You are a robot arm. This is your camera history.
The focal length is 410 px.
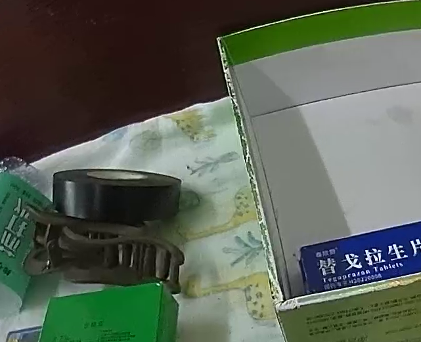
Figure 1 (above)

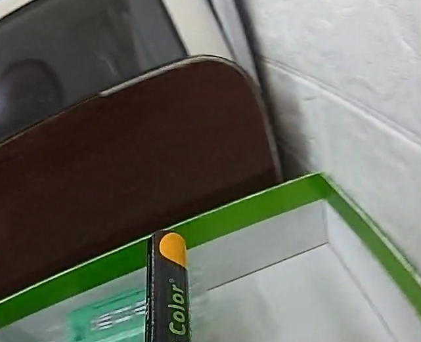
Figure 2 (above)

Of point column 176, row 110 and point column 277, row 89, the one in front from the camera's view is point column 176, row 110.
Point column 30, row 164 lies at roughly 237 mm from the camera.
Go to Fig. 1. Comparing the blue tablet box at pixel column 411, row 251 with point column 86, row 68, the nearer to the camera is the blue tablet box at pixel column 411, row 251.
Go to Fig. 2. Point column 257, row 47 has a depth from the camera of 298 mm.
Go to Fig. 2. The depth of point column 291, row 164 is 330 mm.
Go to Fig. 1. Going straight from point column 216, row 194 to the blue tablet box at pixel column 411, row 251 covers 126 mm.
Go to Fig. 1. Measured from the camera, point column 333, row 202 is 212 mm away.
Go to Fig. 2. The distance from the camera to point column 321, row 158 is 271 mm.
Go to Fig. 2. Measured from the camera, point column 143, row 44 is 278 mm away.
